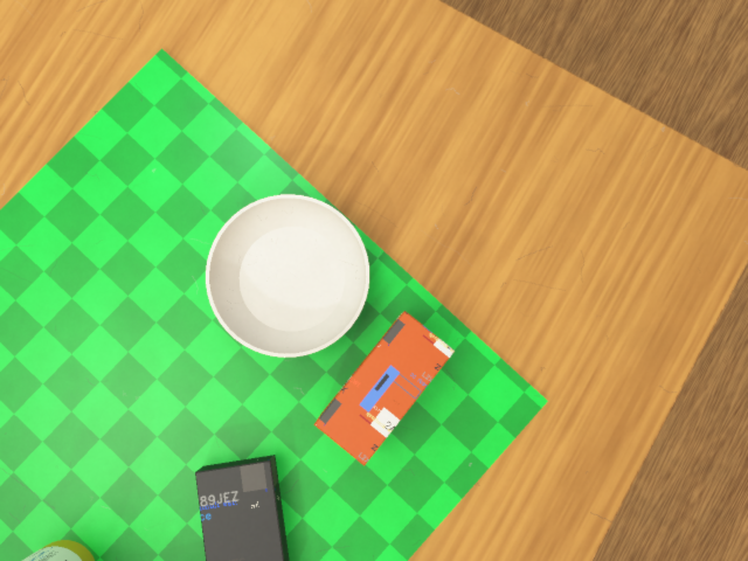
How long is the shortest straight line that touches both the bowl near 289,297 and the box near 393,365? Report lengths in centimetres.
Approx. 2.2 cm.
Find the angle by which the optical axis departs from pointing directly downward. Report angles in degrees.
Approx. 5°.
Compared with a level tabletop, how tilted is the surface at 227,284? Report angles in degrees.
Approx. 51°.
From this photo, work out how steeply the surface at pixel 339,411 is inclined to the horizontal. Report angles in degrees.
Approx. 0°.
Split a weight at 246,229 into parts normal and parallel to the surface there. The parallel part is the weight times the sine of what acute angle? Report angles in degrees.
Approx. 54°.
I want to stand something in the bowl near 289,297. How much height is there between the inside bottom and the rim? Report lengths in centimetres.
Approx. 2.6 cm.
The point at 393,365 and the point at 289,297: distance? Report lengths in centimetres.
Approx. 10.4 cm.
